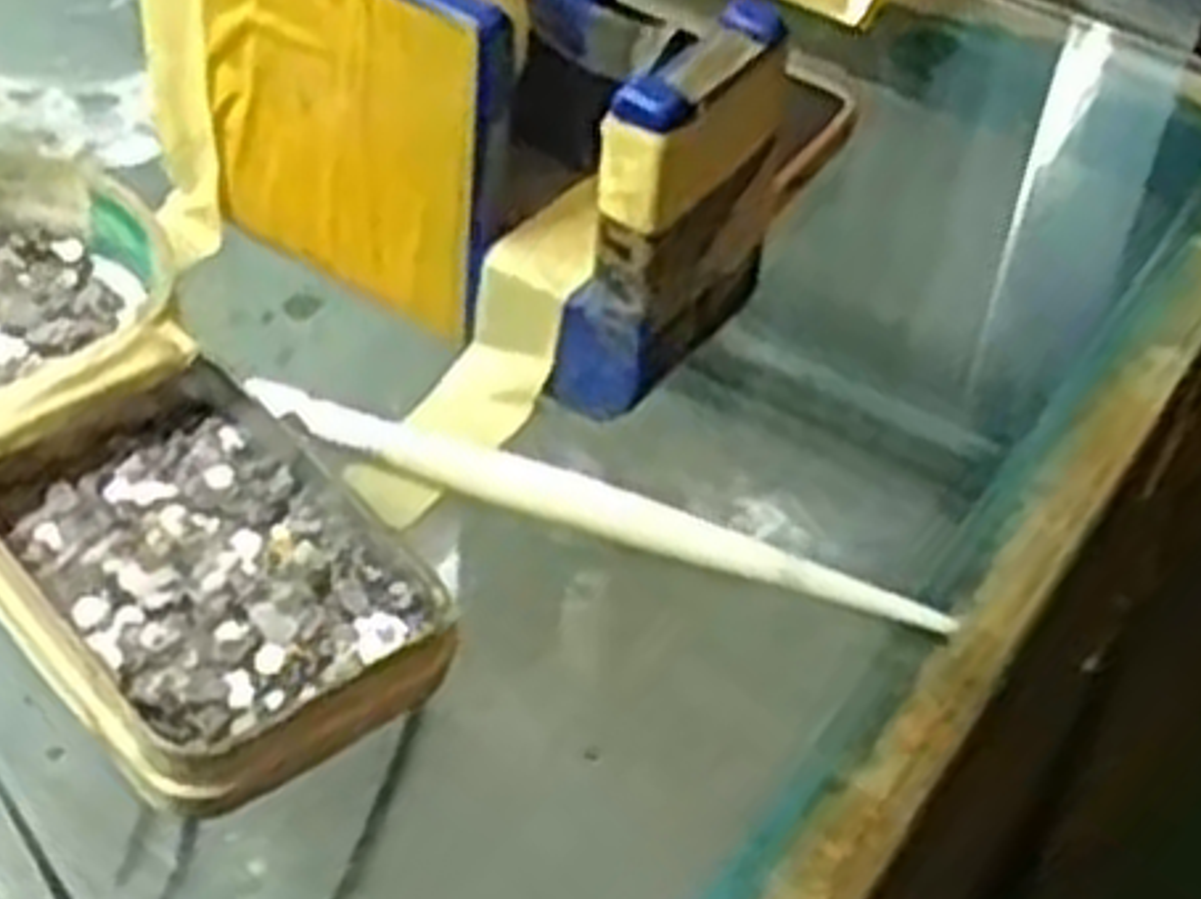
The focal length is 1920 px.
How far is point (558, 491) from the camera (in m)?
0.37
